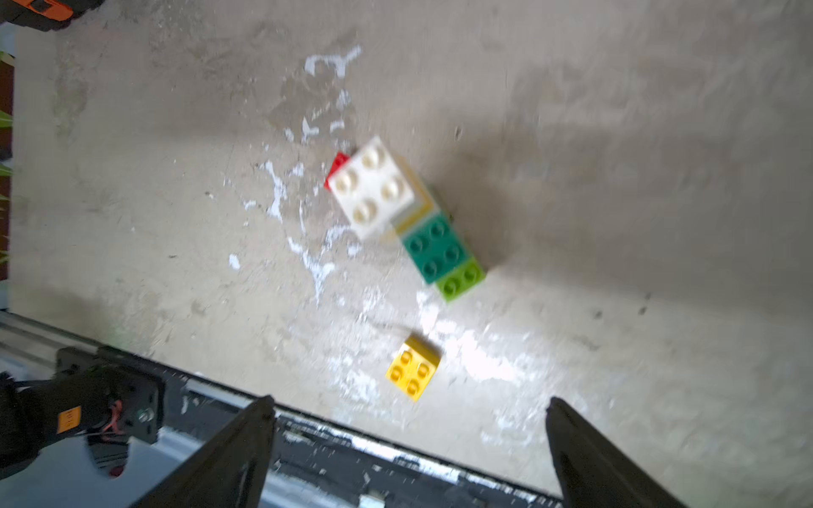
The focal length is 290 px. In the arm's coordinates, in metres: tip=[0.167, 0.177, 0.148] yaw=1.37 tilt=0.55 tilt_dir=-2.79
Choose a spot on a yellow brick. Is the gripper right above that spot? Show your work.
Yellow brick: pixel (416, 362)
Where the gripper would land: (461, 320)
Gap right in the image ≈ -0.032 m
Gap up in the image ≈ -0.029 m
Image right, in the arm's axes = (cos(yaw), sin(yaw)) = (cos(1.37), sin(1.37)) = (0.199, 0.980)
Image up, in the arm's axes = (-sin(yaw), cos(yaw)) = (-0.980, 0.199)
Move = gap right × image right + gap up × image up = -0.032 × (0.199, 0.980) + (-0.029) × (-0.980, 0.199) = (0.022, -0.037) m
New position = tip + move = (0.167, 0.177) + (0.022, -0.037) = (0.189, 0.140) m
Length of the move = √(0.022² + (-0.037)²) = 0.043 m
Lined up (within 0.02 m)? 0.043 ≥ 0.02, so no
